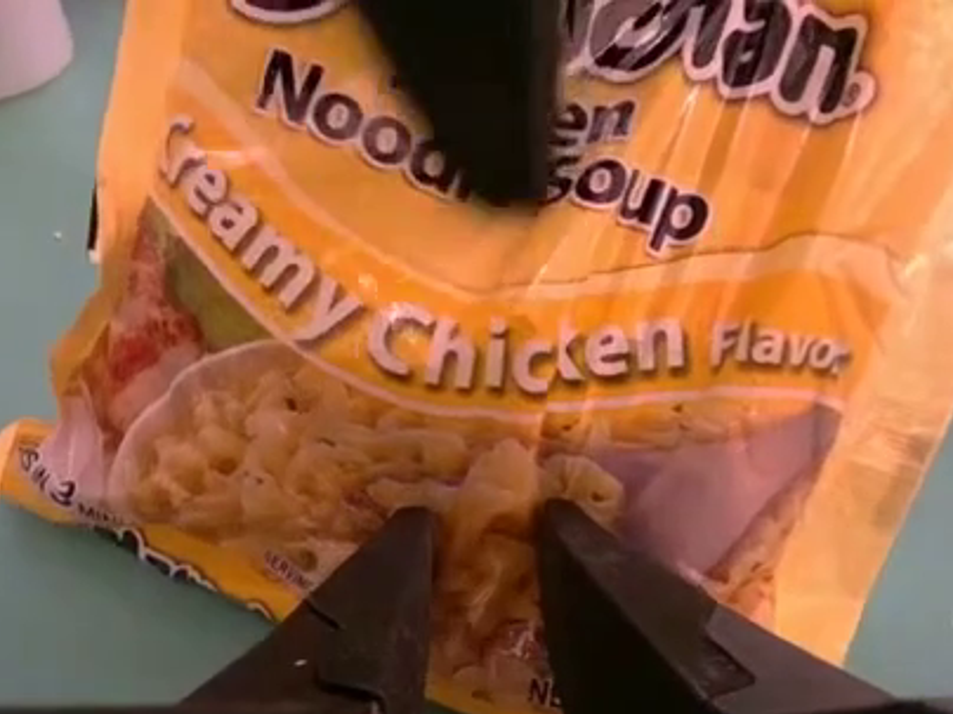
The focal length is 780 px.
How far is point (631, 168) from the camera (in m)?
0.098
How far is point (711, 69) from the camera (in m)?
0.095
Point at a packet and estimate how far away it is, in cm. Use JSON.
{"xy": [678, 352], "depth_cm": 10.2}
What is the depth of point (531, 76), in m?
0.089
